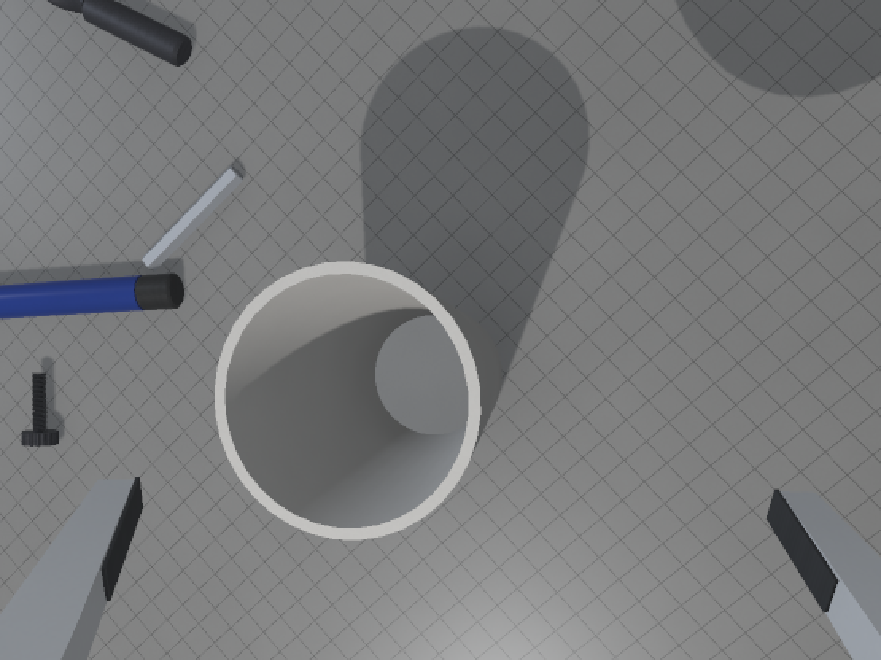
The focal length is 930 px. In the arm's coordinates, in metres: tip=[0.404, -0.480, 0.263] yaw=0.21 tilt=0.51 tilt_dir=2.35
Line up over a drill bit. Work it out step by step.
Drill bit: pixel (132, 27)
Spot straight below the gripper: (549, 405)
Offset right in the picture ≈ -0.157 m
Offset up in the picture ≈ 0.136 m
Picture right, in the arm's axes = (cos(yaw), sin(yaw)) = (cos(0.21), sin(0.21)) = (0.978, 0.208)
Picture up, in the arm's axes = (-sin(yaw), cos(yaw)) = (-0.208, 0.978)
Move = offset right × picture right + offset up × picture up = -0.157 × (0.978, 0.208) + 0.136 × (-0.208, 0.978) = (-0.182, 0.100) m
Target = tip + move = (0.404, -0.480) + (-0.182, 0.100) = (0.222, -0.380) m
Distance to move = √((-0.182)² + 0.100²) = 0.208 m
Lined up before the move (within 0.02 m)? 0.208 ≥ 0.02, so no
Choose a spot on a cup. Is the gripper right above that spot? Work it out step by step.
Cup: pixel (353, 398)
Spot straight below the gripper: (549, 405)
Offset right in the picture ≈ -0.064 m
Offset up in the picture ≈ 0.002 m
Picture right, in the arm's axes = (cos(yaw), sin(yaw)) = (cos(0.21), sin(0.21)) = (0.978, 0.208)
Picture up, in the arm's axes = (-sin(yaw), cos(yaw)) = (-0.208, 0.978)
Move = offset right × picture right + offset up × picture up = -0.064 × (0.978, 0.208) + 0.002 × (-0.208, 0.978) = (-0.063, -0.011) m
Target = tip + move = (0.404, -0.480) + (-0.063, -0.011) = (0.341, -0.491) m
Distance to move = √((-0.063)² + (-0.011)²) = 0.064 m
Lined up (within 0.02 m)? 0.064 ≥ 0.02, so no
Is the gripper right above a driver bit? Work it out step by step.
Driver bit: pixel (193, 218)
Spot straight below the gripper: (549, 405)
Offset right in the picture ≈ -0.134 m
Offset up in the picture ≈ 0.065 m
Picture right, in the arm's axes = (cos(yaw), sin(yaw)) = (cos(0.21), sin(0.21)) = (0.978, 0.208)
Picture up, in the arm's axes = (-sin(yaw), cos(yaw)) = (-0.208, 0.978)
Move = offset right × picture right + offset up × picture up = -0.134 × (0.978, 0.208) + 0.065 × (-0.208, 0.978) = (-0.145, 0.036) m
Target = tip + move = (0.404, -0.480) + (-0.145, 0.036) = (0.259, -0.444) m
Distance to move = √((-0.145)² + 0.036²) = 0.149 m
Lined up (within 0.02 m)? 0.149 ≥ 0.02, so no
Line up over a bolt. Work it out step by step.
Bolt: pixel (40, 417)
Spot straight below the gripper: (549, 405)
Offset right in the picture ≈ -0.201 m
Offset up in the picture ≈ -0.013 m
Picture right, in the arm's axes = (cos(yaw), sin(yaw)) = (cos(0.21), sin(0.21)) = (0.978, 0.208)
Picture up, in the arm's axes = (-sin(yaw), cos(yaw)) = (-0.208, 0.978)
Move = offset right × picture right + offset up × picture up = -0.201 × (0.978, 0.208) + (-0.013) × (-0.208, 0.978) = (-0.194, -0.055) m
Target = tip + move = (0.404, -0.480) + (-0.194, -0.055) = (0.210, -0.535) m
Distance to move = √((-0.194)² + (-0.055)²) = 0.202 m
Lined up before the move (within 0.02 m)? 0.202 ≥ 0.02, so no
